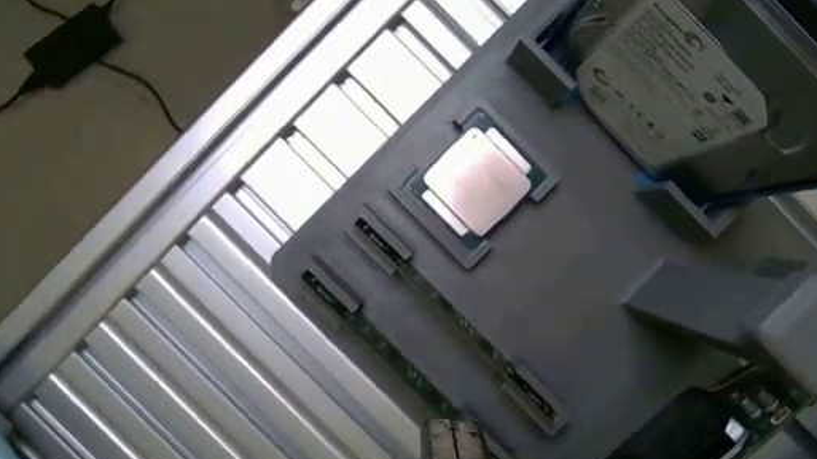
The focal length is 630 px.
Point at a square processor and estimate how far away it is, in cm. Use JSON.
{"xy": [476, 182], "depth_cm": 30.5}
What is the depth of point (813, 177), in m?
0.21
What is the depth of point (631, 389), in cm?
32.2
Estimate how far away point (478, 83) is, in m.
0.32
